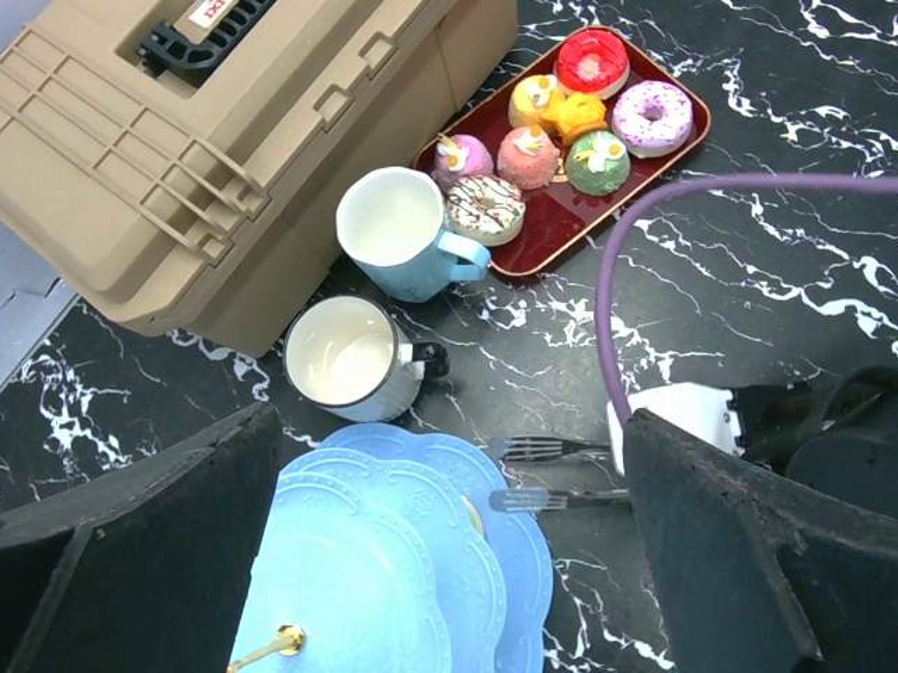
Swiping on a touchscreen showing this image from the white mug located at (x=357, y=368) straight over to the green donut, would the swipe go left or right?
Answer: right
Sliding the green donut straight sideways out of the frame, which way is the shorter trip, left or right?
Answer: right
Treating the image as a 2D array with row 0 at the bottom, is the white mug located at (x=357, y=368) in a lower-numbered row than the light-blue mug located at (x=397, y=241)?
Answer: yes
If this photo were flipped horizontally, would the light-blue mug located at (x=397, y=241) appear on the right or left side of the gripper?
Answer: right
